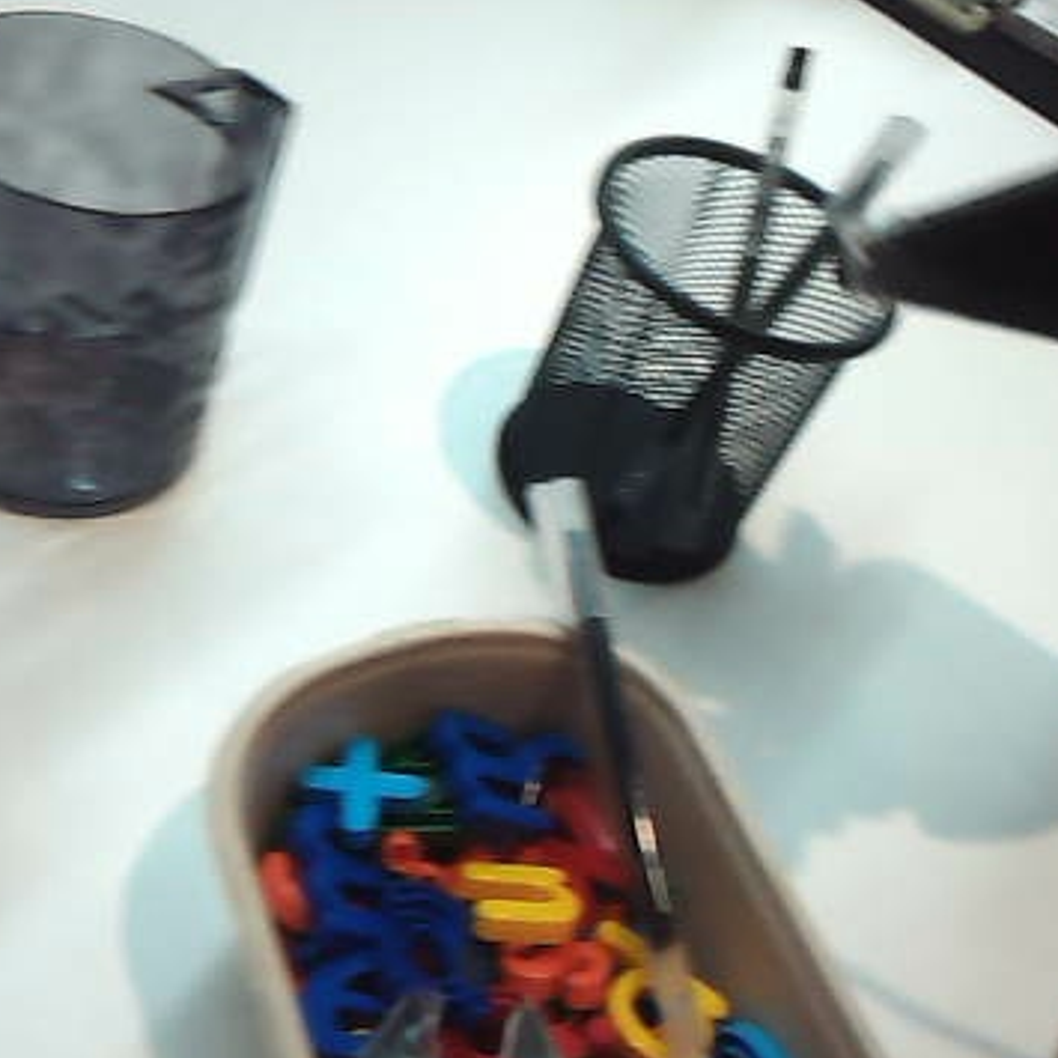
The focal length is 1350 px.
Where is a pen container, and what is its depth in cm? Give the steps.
Pixel: (686, 362)
Edge pixels: (576, 283), (793, 435)
Size in pixels = √((793 - 576)² + (435 - 283)²) = 265 px
Physical size ≈ 7.4 cm
Distance = focal length × physical size / size in pixels = 1350 × 7.4 / 265 = 37.7 cm
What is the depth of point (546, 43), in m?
0.61
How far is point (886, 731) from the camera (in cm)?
39.8
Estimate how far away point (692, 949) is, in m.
0.30
